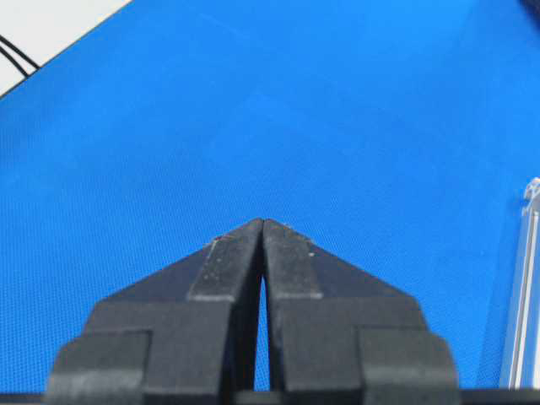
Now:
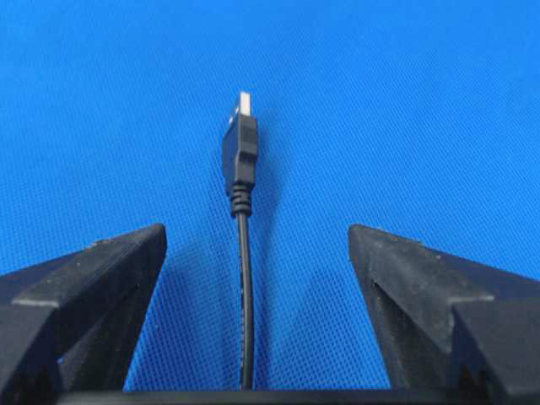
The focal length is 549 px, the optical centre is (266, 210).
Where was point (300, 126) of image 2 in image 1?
hidden
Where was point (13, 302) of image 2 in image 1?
on the gripper
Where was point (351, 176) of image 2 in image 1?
hidden
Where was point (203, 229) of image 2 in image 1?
hidden
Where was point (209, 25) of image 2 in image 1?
[214, 177]
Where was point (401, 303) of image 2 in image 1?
on the gripper
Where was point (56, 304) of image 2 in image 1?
on the gripper
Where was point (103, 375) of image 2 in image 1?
on the gripper
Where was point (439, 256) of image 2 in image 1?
on the gripper
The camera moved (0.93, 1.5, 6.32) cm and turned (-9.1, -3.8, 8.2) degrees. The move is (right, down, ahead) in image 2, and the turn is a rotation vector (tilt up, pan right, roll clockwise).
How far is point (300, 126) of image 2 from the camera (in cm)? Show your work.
Match in image 1: hidden, so can't triangulate
Depth ≈ 20.4 cm
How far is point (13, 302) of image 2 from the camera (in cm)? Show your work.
Match in image 1: it moves with the camera, so can't triangulate
Depth ≈ 9.5 cm
